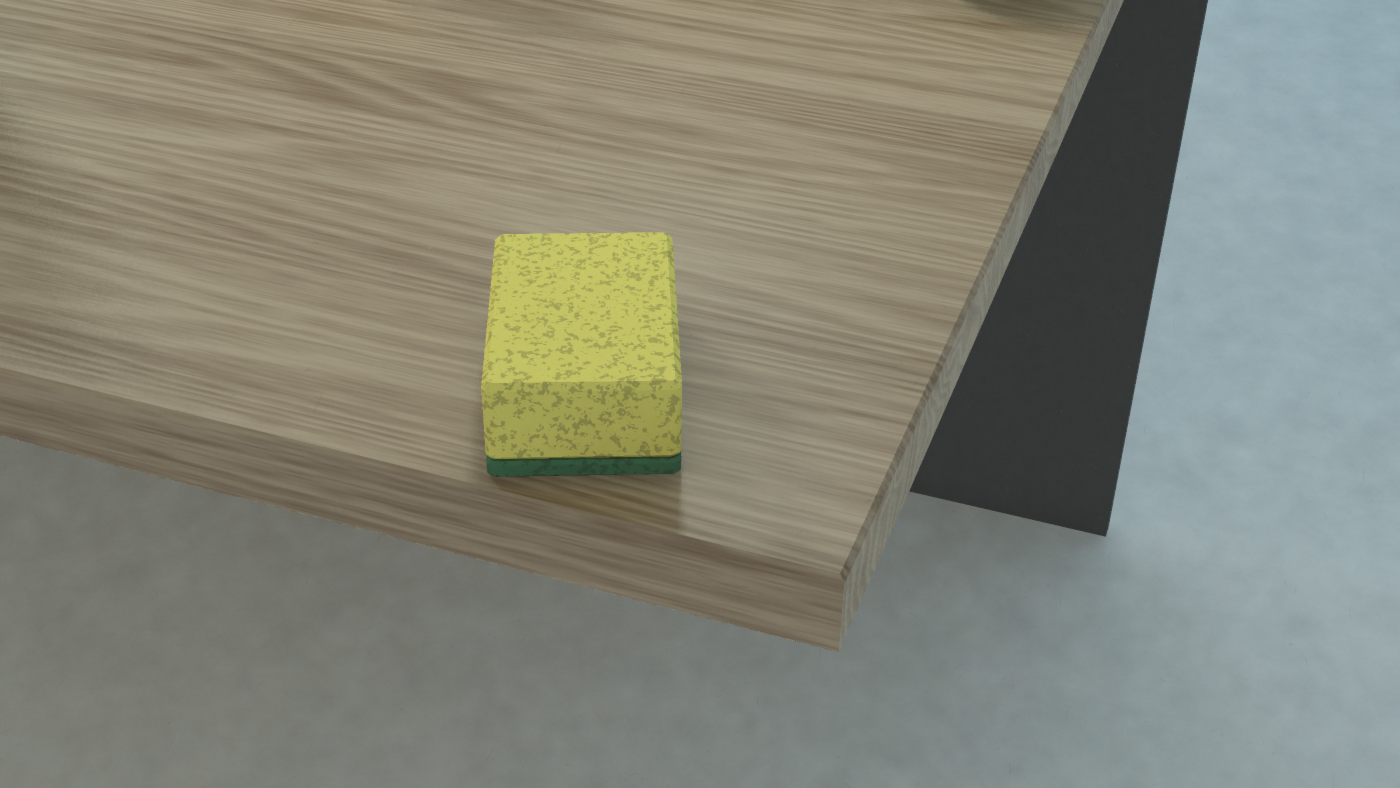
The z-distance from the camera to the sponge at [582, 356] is 21 inches.
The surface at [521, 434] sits 21 inches from the camera.
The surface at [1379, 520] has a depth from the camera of 74 inches.
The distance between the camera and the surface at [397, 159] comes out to 28 inches.
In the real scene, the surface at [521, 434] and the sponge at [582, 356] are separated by 1 inch, point to point.
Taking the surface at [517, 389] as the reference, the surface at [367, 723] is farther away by 43 inches.
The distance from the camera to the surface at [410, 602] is 69 inches.
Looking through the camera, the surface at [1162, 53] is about 61 inches away.
